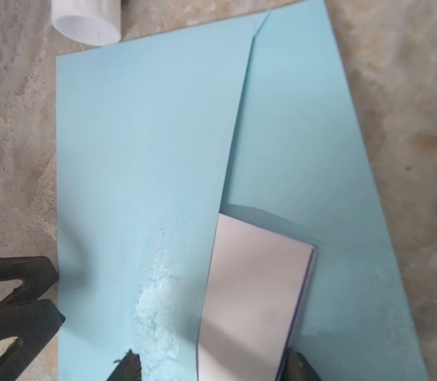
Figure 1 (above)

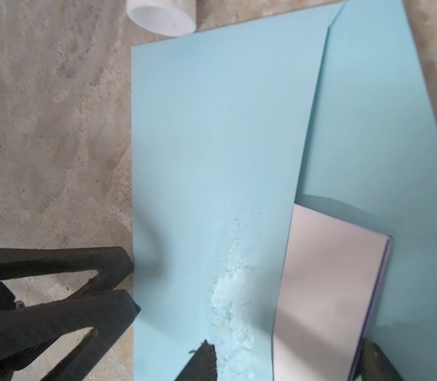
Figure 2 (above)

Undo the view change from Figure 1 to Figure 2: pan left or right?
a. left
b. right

b

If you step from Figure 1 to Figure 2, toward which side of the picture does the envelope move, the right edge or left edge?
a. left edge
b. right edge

b

